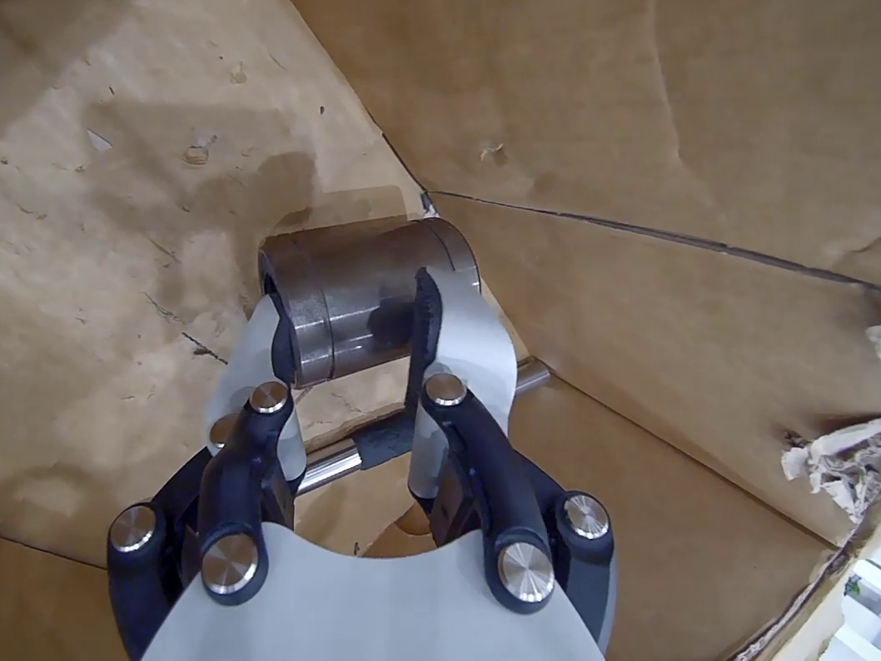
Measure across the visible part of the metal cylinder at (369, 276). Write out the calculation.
Physical size ≈ 5.1 cm
Opposite edges: (352, 225), (396, 357)
Apparent size = sqrt((396 - 352)^2 + (357 - 225)^2) = 139 px
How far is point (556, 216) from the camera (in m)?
0.117
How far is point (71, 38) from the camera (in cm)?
10.7
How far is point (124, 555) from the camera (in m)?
0.064
